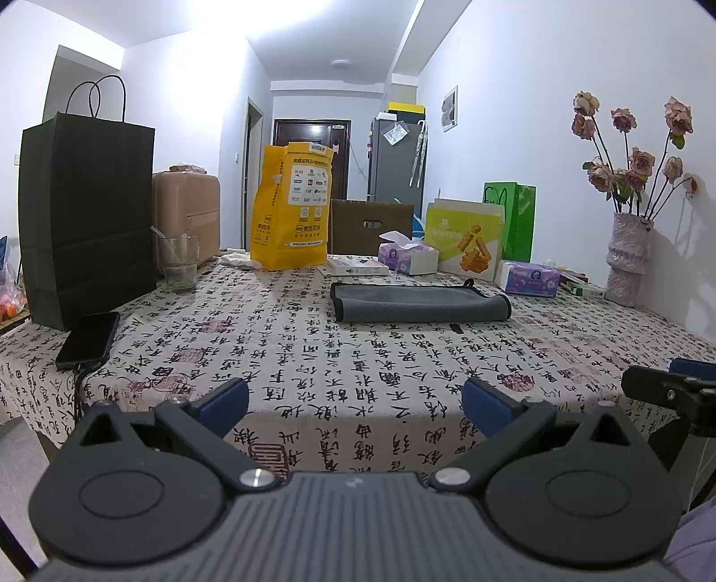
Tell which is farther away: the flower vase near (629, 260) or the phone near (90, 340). the flower vase
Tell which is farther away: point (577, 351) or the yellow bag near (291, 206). the yellow bag near (291, 206)
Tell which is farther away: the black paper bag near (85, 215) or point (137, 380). the black paper bag near (85, 215)
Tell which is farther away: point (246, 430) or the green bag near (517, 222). the green bag near (517, 222)
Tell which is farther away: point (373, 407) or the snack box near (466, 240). the snack box near (466, 240)
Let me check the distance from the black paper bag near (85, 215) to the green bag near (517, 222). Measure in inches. approx. 37.3 inches
